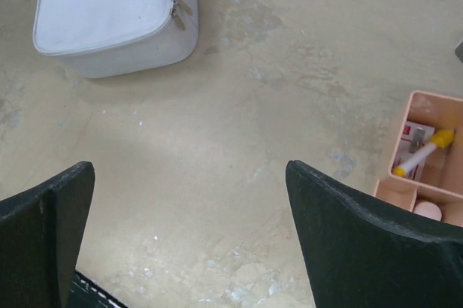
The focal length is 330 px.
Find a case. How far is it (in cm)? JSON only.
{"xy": [117, 16], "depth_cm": 43.3}
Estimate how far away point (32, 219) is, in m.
0.09
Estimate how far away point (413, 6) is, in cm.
39.9
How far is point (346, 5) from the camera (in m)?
0.43
